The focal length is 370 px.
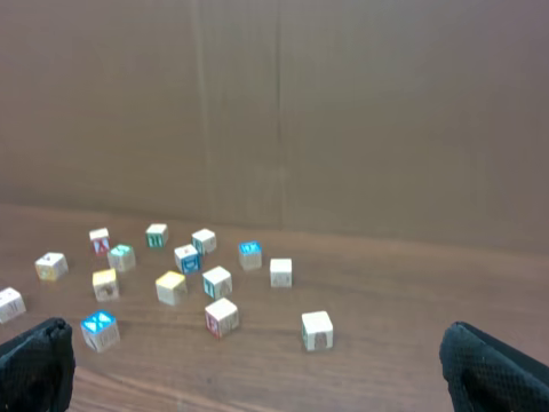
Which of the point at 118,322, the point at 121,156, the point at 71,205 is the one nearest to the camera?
the point at 118,322

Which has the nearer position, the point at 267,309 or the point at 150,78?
the point at 267,309

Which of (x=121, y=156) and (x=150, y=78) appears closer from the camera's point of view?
(x=150, y=78)

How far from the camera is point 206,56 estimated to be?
0.62 meters

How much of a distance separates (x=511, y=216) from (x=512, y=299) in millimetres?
156

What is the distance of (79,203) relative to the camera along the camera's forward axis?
850mm

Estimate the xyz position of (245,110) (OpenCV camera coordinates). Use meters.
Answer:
(-0.051, -0.166, 0.643)

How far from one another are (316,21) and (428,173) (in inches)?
11.62

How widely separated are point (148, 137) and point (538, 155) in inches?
26.07

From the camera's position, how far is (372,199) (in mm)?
645

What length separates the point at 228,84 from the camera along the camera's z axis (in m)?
0.63

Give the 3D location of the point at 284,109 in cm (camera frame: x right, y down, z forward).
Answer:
(1.6, -16.2, 62.4)

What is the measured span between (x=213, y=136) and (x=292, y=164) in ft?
0.51

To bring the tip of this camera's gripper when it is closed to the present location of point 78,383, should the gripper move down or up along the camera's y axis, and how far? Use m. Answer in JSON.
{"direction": "down", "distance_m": 0.156}

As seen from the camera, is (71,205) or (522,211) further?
(71,205)

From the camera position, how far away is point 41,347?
0.08 meters

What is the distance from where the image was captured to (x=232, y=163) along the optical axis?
691mm

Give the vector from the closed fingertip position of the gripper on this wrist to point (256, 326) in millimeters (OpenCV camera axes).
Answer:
(-20, 116, 369)

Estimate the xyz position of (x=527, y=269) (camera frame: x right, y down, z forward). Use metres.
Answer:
(0.379, 0.095, 0.561)

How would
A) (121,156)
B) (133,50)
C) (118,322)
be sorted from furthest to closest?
(121,156), (133,50), (118,322)

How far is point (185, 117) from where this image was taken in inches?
26.77

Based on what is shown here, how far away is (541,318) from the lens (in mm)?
462

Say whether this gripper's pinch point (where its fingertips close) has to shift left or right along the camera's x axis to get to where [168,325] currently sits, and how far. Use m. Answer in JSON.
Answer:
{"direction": "left", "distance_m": 0.133}

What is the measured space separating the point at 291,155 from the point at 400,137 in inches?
7.20

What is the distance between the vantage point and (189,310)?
49.5 centimetres

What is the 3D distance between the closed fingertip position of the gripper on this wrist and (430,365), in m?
0.38

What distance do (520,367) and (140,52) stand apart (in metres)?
0.72
